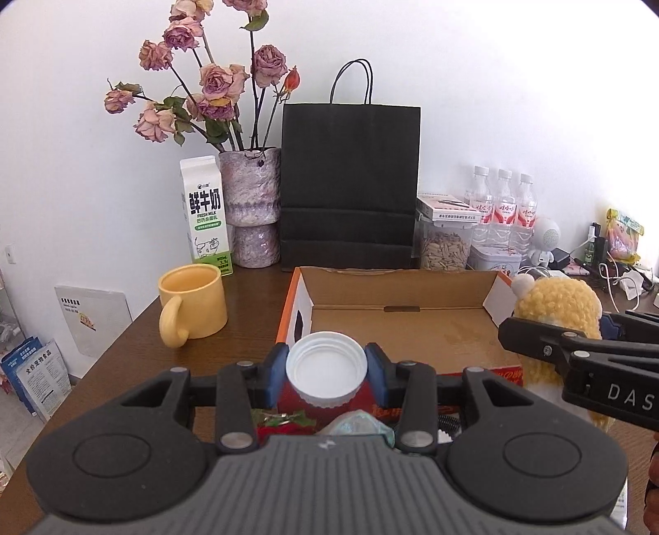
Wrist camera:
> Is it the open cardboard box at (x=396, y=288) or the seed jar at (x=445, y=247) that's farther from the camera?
The seed jar
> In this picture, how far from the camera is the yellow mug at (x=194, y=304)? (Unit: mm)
377 mm
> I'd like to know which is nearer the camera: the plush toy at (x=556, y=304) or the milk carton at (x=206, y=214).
The plush toy
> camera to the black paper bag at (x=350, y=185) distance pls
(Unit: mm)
544 mm
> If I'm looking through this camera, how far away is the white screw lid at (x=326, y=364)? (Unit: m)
0.145 m
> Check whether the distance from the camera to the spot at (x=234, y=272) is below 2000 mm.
Yep
